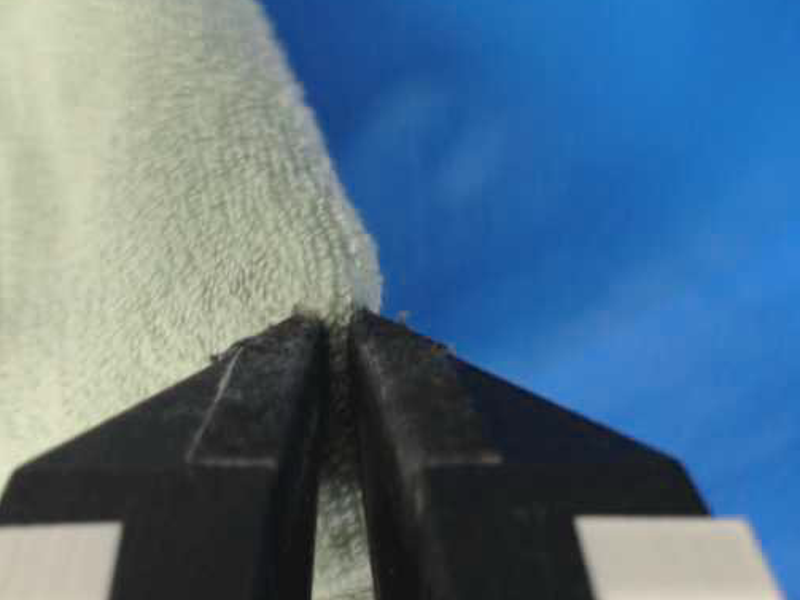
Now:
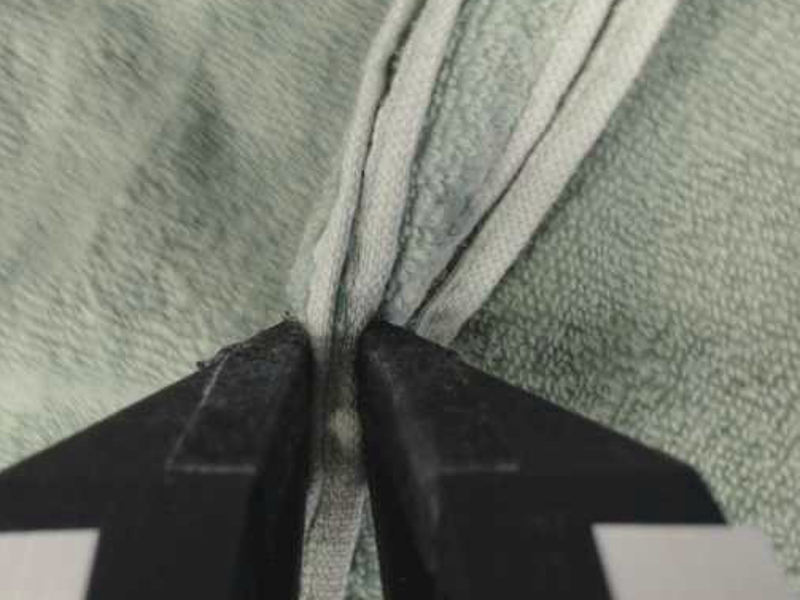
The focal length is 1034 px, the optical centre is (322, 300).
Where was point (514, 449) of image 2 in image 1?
on the gripper
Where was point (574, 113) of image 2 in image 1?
out of view
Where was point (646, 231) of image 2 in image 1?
out of view
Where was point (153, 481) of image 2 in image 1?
on the gripper
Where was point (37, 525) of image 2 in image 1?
on the gripper
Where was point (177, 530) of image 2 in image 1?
on the gripper
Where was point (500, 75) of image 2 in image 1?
out of view
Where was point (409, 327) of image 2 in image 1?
moved
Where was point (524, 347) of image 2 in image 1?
out of view
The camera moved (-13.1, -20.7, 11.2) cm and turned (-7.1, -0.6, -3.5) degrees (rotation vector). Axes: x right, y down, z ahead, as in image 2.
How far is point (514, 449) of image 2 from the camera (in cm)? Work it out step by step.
Match in image 1: it moves with the camera, so can't triangulate
Estimated depth ≈ 9.4 cm
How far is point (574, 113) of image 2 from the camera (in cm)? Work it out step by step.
Match in image 1: out of view, so can't triangulate
Estimated depth ≈ 15.2 cm
